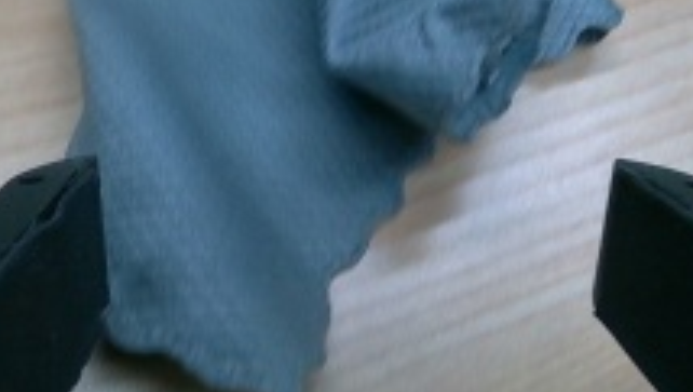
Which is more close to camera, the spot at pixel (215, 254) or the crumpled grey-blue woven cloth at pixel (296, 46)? spot at pixel (215, 254)
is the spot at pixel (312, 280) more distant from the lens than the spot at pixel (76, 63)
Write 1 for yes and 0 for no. 0
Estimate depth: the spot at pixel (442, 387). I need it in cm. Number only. 12.5
